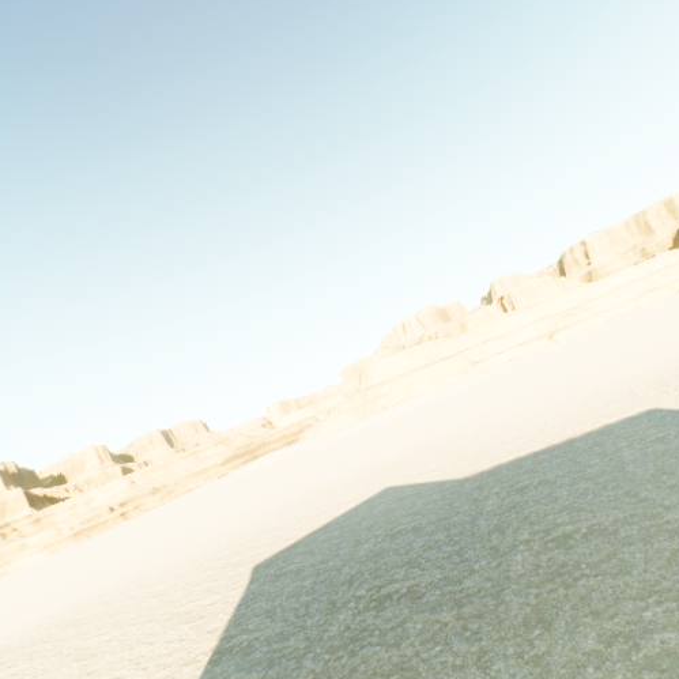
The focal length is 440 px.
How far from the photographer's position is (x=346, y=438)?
192 ft

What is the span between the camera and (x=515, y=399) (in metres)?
29.9

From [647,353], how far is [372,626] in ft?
86.0

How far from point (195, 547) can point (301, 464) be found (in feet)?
79.9

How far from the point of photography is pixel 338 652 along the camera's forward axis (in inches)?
298

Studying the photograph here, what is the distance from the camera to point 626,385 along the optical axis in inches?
772

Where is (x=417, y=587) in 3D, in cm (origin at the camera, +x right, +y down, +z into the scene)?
(157, 504, 876)

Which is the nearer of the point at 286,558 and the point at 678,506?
the point at 678,506

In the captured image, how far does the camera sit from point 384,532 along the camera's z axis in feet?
42.6

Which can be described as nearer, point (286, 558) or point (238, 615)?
point (238, 615)

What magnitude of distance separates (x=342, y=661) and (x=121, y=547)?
128ft

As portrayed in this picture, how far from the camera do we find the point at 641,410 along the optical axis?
14.8m

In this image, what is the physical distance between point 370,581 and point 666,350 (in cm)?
2355

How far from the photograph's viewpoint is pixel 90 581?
1046 inches

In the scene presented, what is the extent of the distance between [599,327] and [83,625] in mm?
76267

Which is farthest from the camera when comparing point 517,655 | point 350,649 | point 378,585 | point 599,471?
point 599,471

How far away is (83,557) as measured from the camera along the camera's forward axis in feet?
145

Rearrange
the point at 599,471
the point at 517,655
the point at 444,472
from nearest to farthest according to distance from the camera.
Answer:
the point at 517,655 < the point at 599,471 < the point at 444,472

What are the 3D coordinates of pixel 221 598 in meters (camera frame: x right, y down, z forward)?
(-3.59, 7.92, 13.15)

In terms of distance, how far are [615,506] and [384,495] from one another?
10075mm

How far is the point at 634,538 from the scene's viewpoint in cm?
735

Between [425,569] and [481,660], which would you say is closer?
[481,660]

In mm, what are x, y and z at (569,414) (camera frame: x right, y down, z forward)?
(9825, 3278, 18608)
